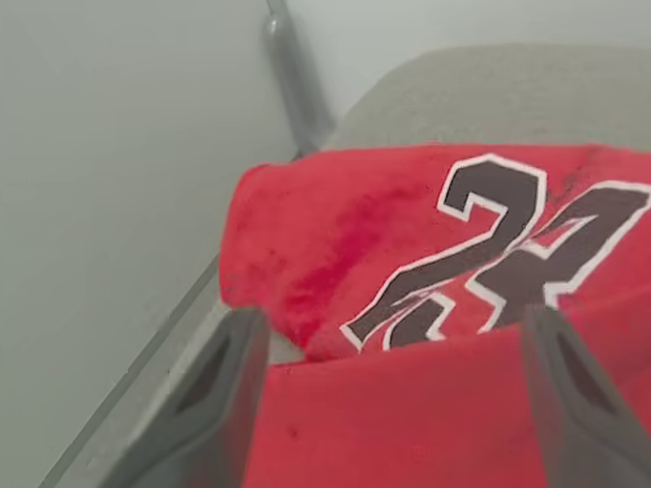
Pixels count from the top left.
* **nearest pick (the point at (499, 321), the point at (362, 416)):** the point at (499, 321)
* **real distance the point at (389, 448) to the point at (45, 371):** 18.5 inches
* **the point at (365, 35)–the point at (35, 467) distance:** 21.9 inches
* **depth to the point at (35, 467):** 22.3 inches
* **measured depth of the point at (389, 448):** 6.7 inches
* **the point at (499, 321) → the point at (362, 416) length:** 1.9 inches
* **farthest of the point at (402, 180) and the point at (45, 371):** the point at (45, 371)
